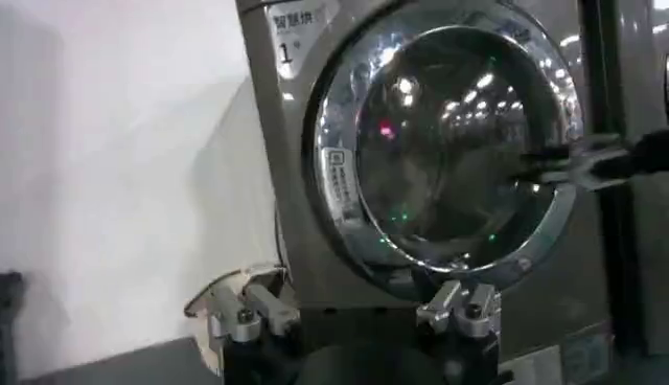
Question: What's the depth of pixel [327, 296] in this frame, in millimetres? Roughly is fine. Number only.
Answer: 624

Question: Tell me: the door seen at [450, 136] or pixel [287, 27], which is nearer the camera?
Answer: pixel [287, 27]

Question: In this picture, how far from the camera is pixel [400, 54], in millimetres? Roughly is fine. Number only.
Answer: 595

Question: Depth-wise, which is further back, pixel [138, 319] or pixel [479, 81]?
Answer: pixel [138, 319]

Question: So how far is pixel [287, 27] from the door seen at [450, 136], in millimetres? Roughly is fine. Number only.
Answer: 363

